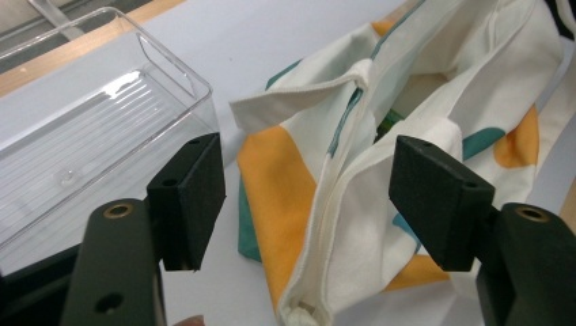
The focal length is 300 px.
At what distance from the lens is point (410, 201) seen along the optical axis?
9.7 cm

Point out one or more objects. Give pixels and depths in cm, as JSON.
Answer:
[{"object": "tray", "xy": [82, 128], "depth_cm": 29.8}]

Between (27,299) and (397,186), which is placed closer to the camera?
(27,299)

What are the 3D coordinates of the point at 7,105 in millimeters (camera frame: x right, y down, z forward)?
(-294, -61, 307)

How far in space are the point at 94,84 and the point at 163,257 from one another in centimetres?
32.9

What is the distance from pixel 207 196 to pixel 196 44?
33.2cm

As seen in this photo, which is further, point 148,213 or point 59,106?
point 59,106

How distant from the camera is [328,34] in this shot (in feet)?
1.28

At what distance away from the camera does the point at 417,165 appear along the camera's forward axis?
0.310ft

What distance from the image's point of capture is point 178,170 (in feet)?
0.27

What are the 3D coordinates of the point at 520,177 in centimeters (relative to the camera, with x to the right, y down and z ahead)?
(20.5, 1.2, 25.7)

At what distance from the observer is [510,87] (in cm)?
26.6

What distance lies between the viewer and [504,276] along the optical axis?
0.06m

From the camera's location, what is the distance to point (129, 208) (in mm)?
73

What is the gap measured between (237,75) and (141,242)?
310mm

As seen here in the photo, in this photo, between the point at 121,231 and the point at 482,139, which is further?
the point at 482,139

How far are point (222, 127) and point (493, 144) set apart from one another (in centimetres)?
26.6

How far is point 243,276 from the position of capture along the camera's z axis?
0.24 meters
